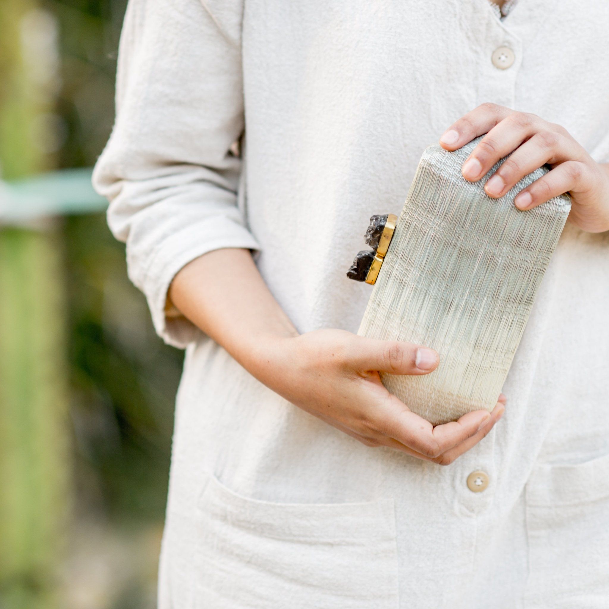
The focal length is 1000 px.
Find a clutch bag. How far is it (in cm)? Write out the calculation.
Position in the image: (457, 282)
Endpoints: (435, 423), (478, 138)
Size in pixels = sqrt((478 - 435)^2 + (423 - 138)^2) = 288 px
Actual size: about 19.5 cm
Depth = focal length * actual size / size in pixels = 1000 * 19.5 / 288 = 67.7 cm
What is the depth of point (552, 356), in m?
0.773
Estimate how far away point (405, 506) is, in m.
0.760
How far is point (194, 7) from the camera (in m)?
0.800
